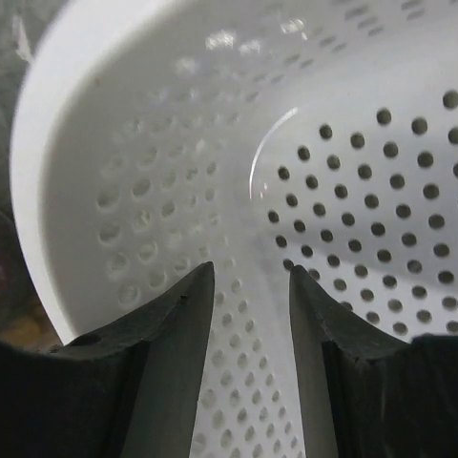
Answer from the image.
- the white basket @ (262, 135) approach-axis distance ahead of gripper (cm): 4.5
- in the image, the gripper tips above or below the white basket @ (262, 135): below
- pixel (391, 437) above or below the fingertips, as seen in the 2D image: below
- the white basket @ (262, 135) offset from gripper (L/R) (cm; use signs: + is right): 0.5
